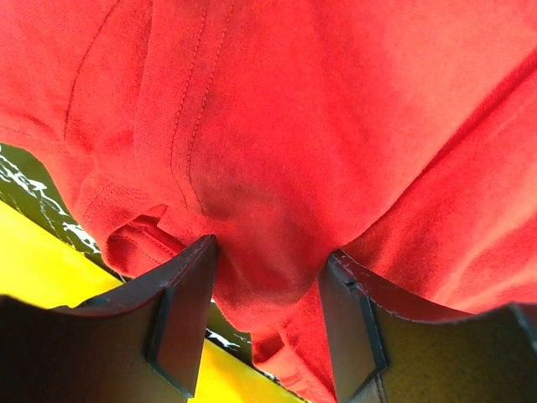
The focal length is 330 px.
The red cloth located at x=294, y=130 lies roughly 2.4 in from the fingertips.
